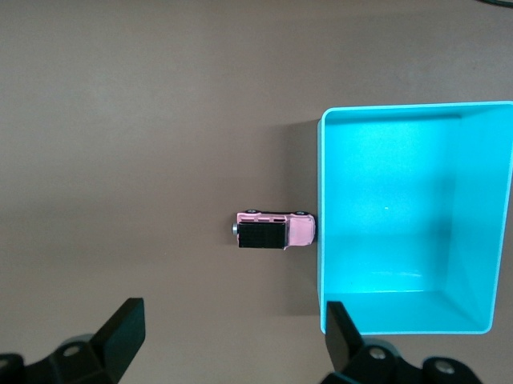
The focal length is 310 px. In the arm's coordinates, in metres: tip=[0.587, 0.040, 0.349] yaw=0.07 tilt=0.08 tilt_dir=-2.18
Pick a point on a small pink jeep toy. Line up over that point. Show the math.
Small pink jeep toy: at (257, 230)
Where the gripper would land: (261, 191)
Gap right in the image: about -0.004 m
Gap up in the image: about -0.052 m
Image right, in the arm's axes = (cos(yaw), sin(yaw)) = (cos(0.07), sin(0.07)) = (0.998, 0.070)
Image up, in the arm's axes = (-sin(yaw), cos(yaw)) = (-0.070, 0.998)
Move = gap right * image right + gap up * image up = -0.004 * (0.998, 0.070) + (-0.052) * (-0.070, 0.998) = (0.000, -0.052) m
Goal = tip + move = (0.587, 0.040) + (0.000, -0.052) = (0.587, -0.012) m
Distance to move = sqrt(0.000^2 + (-0.052)^2) = 0.052 m
Lined up already (within 0.02 m)? 0.052 >= 0.02, so no
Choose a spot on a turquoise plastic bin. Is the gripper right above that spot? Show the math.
Turquoise plastic bin: at (415, 176)
Where the gripper would land: (261, 191)
Gap right in the image: about 0.247 m
Gap up in the image: about 0.024 m
Image right, in the arm's axes = (cos(yaw), sin(yaw)) = (cos(0.07), sin(0.07)) = (0.998, 0.070)
Image up, in the arm's axes = (-sin(yaw), cos(yaw)) = (-0.070, 0.998)
Move = gap right * image right + gap up * image up = 0.247 * (0.998, 0.070) + 0.024 * (-0.070, 0.998) = (0.245, 0.041) m
Goal = tip + move = (0.587, 0.040) + (0.245, 0.041) = (0.832, 0.081) m
Distance to move = sqrt(0.245^2 + 0.041^2) = 0.248 m
Lined up (within 0.02 m)? 0.248 >= 0.02, so no
